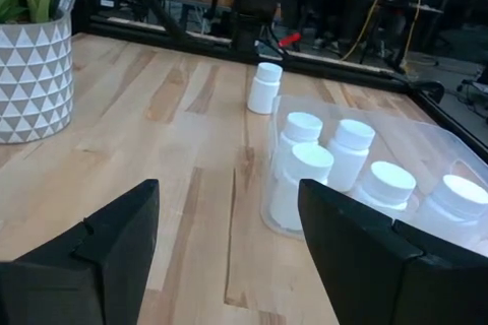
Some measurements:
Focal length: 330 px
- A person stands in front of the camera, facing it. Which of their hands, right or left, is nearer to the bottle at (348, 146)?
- Left.
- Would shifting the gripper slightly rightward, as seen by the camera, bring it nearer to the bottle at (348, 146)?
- Yes.
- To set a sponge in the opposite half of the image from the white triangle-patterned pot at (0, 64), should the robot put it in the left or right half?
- Right.
